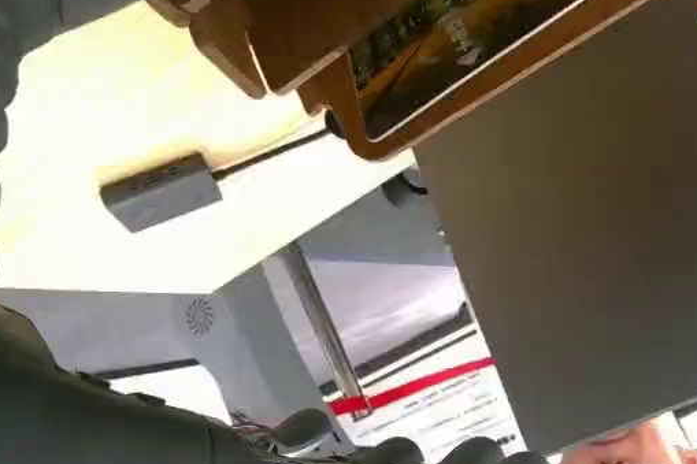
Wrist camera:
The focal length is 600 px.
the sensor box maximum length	6.9 centimeters
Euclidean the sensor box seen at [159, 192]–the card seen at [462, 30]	31.1 centimeters
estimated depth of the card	13.4 centimeters
